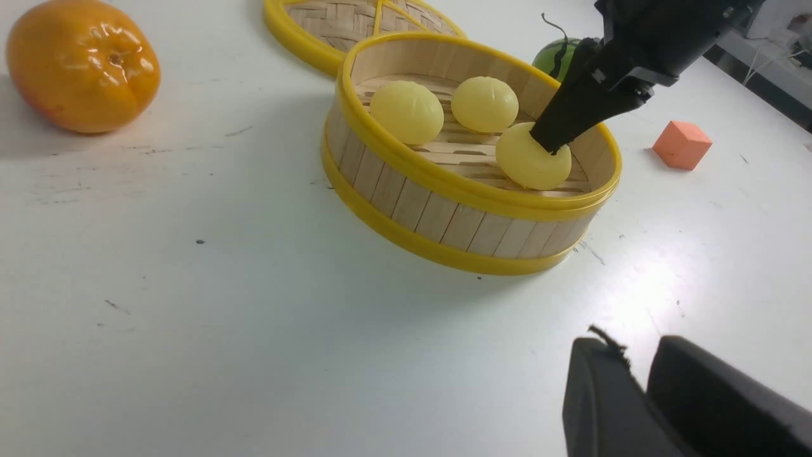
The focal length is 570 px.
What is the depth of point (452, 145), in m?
0.425
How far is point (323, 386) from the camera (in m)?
0.290
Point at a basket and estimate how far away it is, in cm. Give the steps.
Pixel: (432, 194)
Edges: (335, 95), (594, 216)
Size in the image = √((594 − 335)² + (216 − 95)²) = 286 px
Real size ≈ 19.4 cm
Depth = focal length × real size ÷ size in the image = 570 × 19.4 ÷ 286 = 38.7 cm
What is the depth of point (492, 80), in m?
0.442
